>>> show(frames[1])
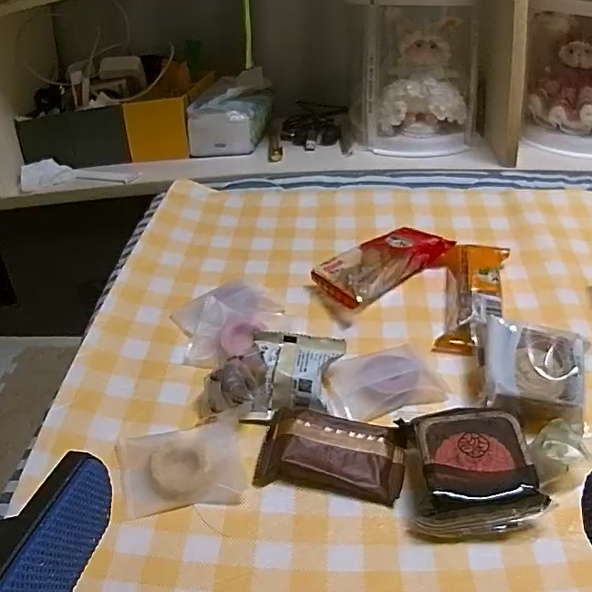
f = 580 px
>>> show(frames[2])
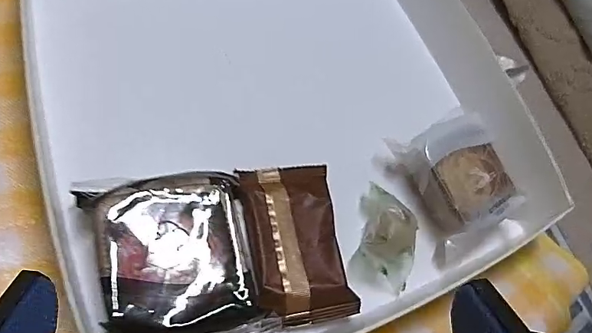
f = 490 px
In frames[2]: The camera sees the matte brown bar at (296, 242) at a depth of 9.5in.
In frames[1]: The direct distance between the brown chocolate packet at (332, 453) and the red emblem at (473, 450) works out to 3.2in.
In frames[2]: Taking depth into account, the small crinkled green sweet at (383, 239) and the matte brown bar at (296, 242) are 1.9in apart.
